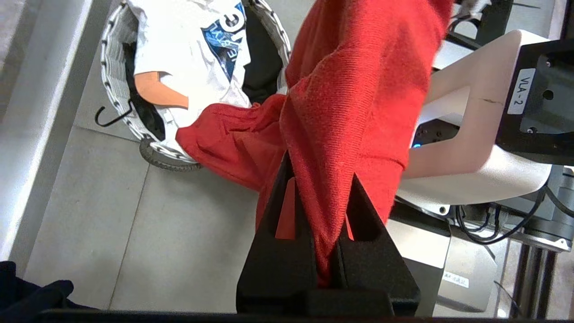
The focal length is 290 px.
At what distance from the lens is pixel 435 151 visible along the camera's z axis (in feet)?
1.083

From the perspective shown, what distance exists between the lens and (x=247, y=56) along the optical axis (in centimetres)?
61.2

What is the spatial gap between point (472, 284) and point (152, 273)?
2.854 ft

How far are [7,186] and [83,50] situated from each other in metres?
0.411

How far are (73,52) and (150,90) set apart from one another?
0.416 meters

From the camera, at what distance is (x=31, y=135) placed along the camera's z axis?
28.83 inches

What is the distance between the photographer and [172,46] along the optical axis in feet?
1.868

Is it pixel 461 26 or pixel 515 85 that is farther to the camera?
pixel 461 26

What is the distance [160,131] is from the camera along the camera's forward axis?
61.7cm

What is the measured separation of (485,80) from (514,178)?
99 mm

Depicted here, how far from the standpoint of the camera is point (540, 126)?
0.231 m

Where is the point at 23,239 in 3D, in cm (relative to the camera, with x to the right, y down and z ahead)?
(-73.0, 20.2, 79.3)

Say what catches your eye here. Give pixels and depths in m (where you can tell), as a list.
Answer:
- laundry basket (108, 58): 0.562 m
- garment (354, 89)
- white T-shirt (188, 40): 0.573 m

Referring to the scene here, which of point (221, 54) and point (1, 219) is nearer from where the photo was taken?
point (221, 54)

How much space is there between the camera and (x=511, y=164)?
0.803 ft

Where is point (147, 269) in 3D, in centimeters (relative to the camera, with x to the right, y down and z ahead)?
(-41.6, 30.6, 85.5)

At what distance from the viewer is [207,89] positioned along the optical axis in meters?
0.585

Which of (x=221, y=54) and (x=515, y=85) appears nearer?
(x=515, y=85)
